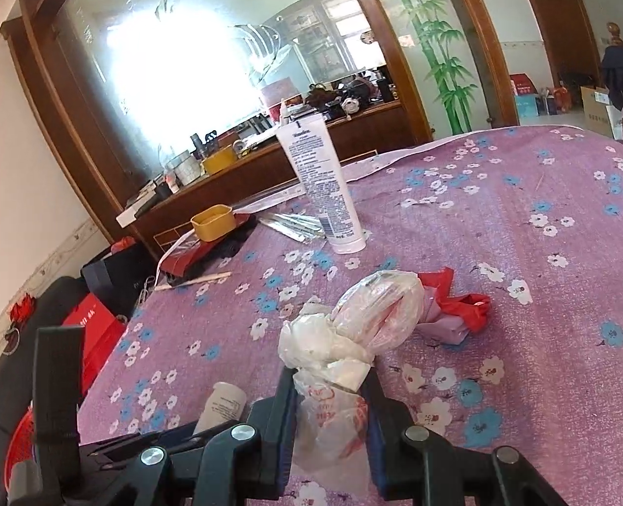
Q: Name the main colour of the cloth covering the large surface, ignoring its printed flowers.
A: Purple
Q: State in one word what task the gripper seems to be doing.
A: Tidying
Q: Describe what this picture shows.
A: A black gripper holds a crumpled plastic bag over a floral cloth with a white tube standing on it, with a large mirror and doorway in the background.
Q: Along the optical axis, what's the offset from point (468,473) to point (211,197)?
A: 88 centimetres, approximately.
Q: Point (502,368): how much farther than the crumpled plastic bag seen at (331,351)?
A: About 5 centimetres.
